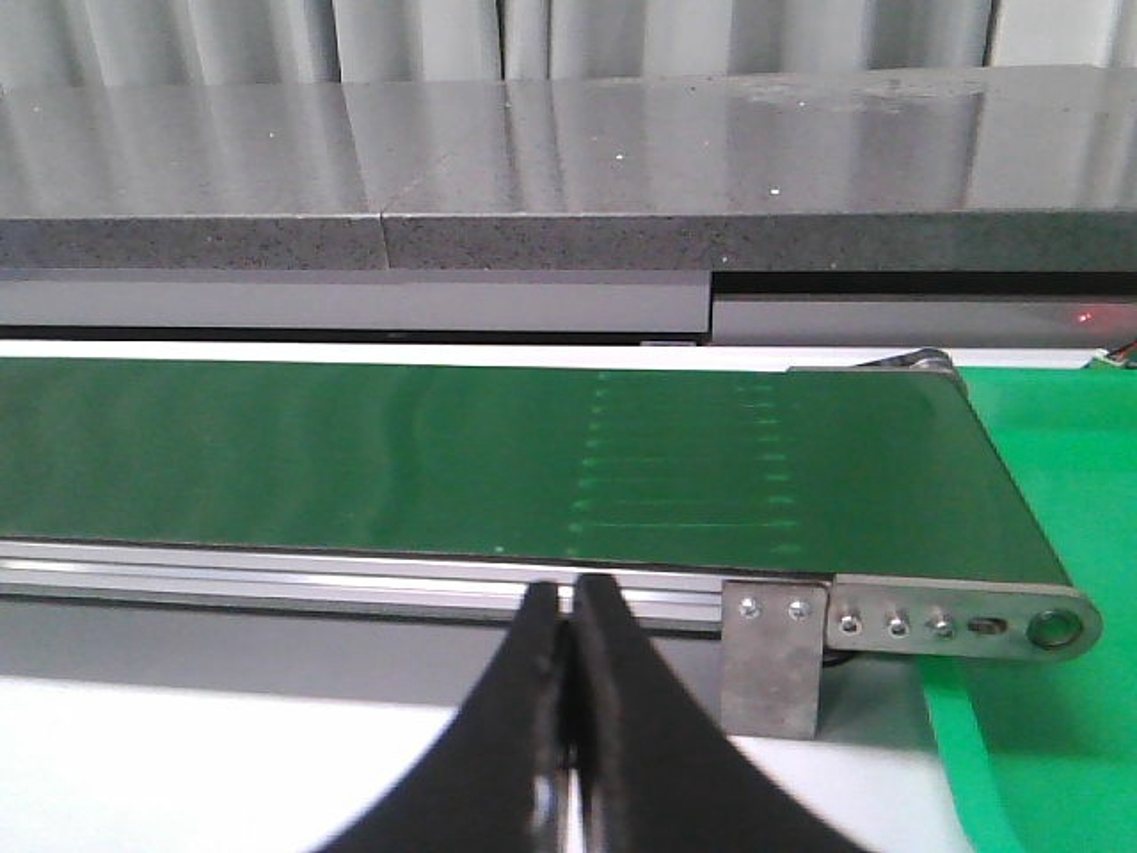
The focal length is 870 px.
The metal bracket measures 33 millimetres across.
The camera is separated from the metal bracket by 301 millimetres.
